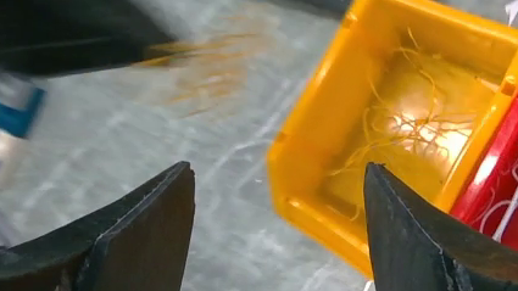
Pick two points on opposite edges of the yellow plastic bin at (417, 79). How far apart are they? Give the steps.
True size ≈ 17.6 cm
Edge pixels: (324, 244), (457, 10)
Apparent size = √((457 - 324)² + (244 - 10)²) = 269 px
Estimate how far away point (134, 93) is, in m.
0.51
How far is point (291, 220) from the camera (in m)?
0.35
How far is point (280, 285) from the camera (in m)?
0.38
